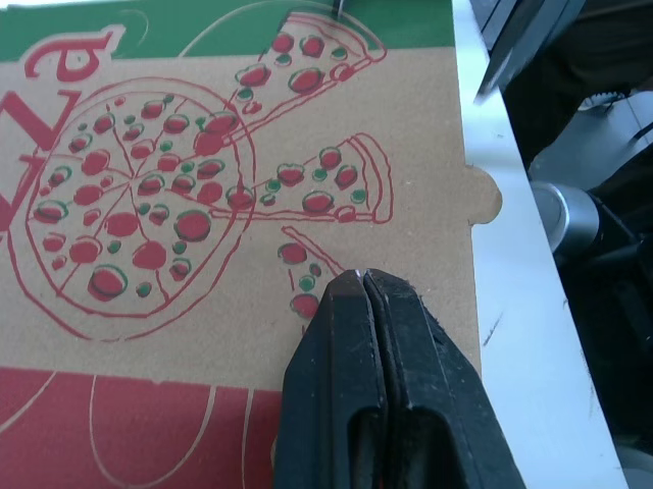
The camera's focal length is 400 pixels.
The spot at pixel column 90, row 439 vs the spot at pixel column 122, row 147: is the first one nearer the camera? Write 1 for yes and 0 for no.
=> 1
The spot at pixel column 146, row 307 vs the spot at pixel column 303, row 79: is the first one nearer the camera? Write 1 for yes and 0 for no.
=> 1
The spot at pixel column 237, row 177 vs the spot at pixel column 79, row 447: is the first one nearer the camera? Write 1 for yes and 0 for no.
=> 0
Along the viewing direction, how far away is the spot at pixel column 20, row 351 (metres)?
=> about 0.104 m
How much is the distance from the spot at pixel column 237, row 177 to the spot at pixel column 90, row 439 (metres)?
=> about 0.078 m
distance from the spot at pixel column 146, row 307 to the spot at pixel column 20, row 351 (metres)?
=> about 0.035 m
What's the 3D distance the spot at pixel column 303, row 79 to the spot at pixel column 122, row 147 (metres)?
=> about 0.068 m
